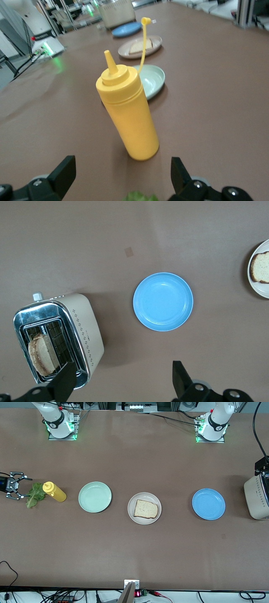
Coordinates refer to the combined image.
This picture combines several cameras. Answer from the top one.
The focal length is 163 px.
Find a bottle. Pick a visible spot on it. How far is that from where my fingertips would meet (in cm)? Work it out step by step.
Where the fingertips would meet: at (124, 160), depth ~ 16.4 cm
Bottle: at (126, 113), depth ~ 21.9 cm
Forward = object depth - fingertip depth = 21.9 - 16.4 = 5.5 cm
Right of the fingertips ~ -0.1 cm
Down from the fingertips ~ -4.3 cm
Distance = sqrt(forward**2 + right**2 + down**2) = sqrt(5.5**2 + (-0.1)**2 + (-4.3)**2) = 7.0 cm
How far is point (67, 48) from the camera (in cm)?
114.0
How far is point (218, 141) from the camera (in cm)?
28.5
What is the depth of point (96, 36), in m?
1.160
